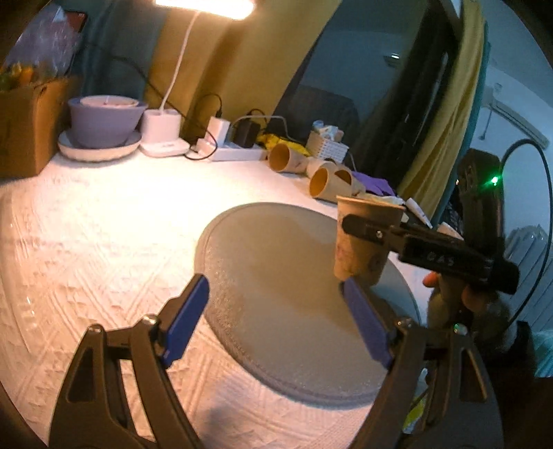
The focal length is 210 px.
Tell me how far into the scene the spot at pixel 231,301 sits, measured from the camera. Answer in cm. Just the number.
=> 16.8
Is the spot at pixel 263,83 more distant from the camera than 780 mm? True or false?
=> False.
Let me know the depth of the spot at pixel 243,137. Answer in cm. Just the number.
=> 47.8
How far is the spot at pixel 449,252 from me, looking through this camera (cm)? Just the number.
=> 10.7
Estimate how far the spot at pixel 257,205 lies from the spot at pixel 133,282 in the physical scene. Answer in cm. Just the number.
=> 22.0
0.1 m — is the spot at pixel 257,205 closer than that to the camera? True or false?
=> False.
